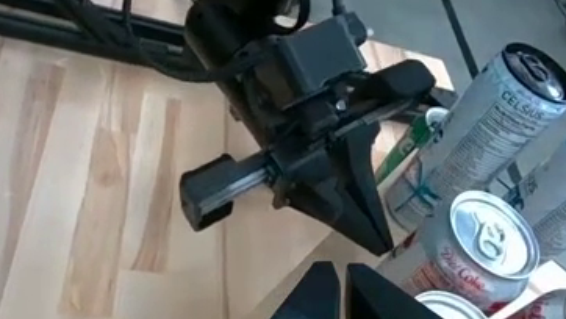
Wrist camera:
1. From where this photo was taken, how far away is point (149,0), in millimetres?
728 millimetres
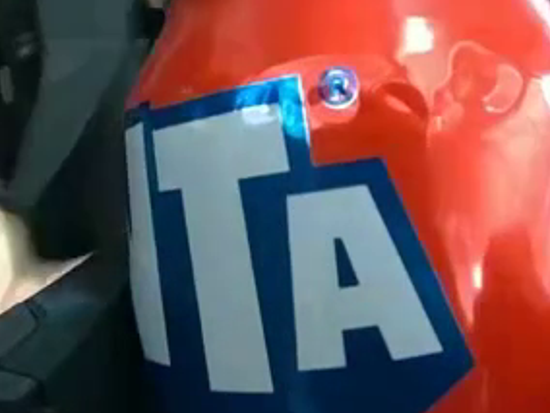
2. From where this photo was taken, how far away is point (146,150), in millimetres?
76 millimetres
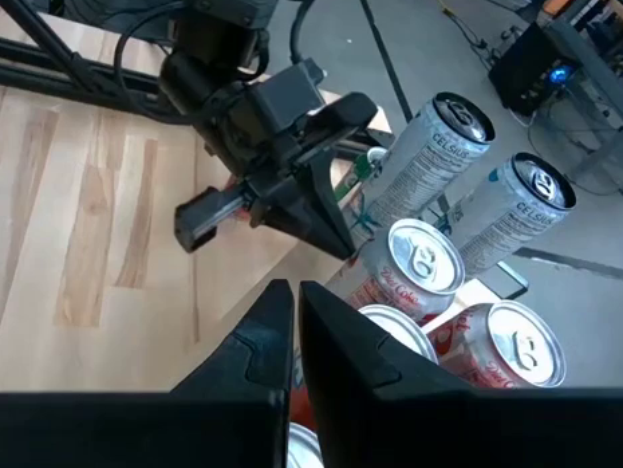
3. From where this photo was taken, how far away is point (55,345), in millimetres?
386 millimetres
